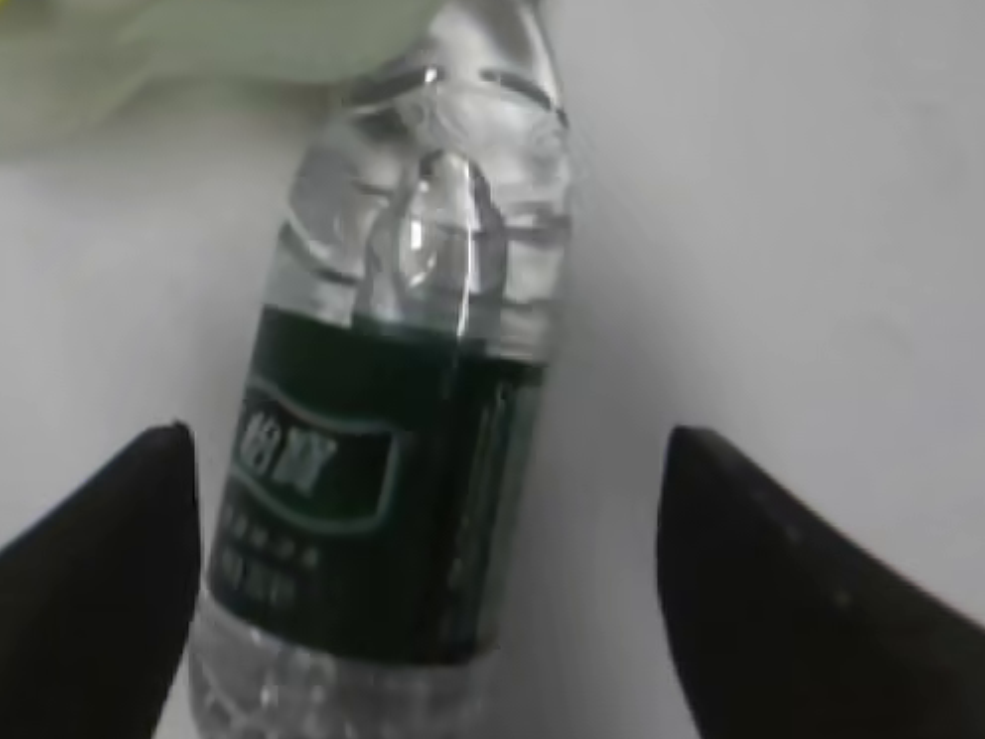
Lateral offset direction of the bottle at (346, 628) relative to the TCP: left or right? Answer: My answer: left.
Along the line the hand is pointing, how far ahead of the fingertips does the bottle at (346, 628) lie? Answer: Something like 3.3cm.
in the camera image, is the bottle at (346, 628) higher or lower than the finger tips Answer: In the camera image, the bottle at (346, 628) appears lower than the finger tips.
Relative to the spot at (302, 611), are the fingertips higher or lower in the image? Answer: In the image, the fingertips appear higher than the spot at (302, 611).
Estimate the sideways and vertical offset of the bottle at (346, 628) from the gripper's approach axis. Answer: It's 1.3cm left and 4.7cm down in the gripper's frame.
